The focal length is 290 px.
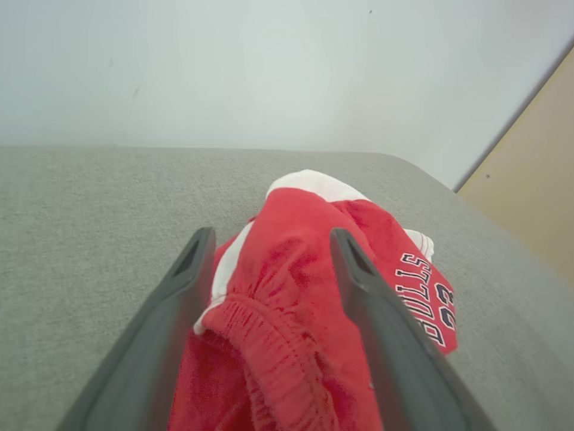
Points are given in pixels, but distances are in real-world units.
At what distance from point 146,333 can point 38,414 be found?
9.7cm

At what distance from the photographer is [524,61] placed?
0.950 metres

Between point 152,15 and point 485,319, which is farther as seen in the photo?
point 152,15

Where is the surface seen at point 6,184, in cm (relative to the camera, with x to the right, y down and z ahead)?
(-20.6, -2.4, 19.3)

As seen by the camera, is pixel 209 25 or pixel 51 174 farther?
pixel 209 25

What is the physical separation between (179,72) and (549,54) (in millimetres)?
1231

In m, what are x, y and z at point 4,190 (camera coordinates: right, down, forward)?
(-0.202, -0.019, 0.188)

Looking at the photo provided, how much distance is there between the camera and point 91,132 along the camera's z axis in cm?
42.0

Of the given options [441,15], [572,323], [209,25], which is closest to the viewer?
[572,323]

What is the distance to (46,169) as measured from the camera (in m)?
0.222

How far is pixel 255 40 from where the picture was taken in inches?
18.72

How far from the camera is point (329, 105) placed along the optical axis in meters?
0.644

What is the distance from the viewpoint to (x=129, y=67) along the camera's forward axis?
0.399 metres

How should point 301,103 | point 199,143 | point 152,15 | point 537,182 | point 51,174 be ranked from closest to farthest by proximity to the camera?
point 51,174
point 152,15
point 199,143
point 301,103
point 537,182

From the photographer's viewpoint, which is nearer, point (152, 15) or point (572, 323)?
point (572, 323)

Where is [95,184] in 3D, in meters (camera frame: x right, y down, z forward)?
(-0.158, -0.026, 0.228)

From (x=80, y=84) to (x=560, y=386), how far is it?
25.09 inches

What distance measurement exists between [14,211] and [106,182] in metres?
0.071

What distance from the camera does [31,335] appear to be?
12.3 centimetres

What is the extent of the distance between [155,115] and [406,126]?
26.13 inches

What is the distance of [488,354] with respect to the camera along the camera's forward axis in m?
0.250

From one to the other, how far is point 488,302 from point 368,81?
523 millimetres

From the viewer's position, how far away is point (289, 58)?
529 millimetres
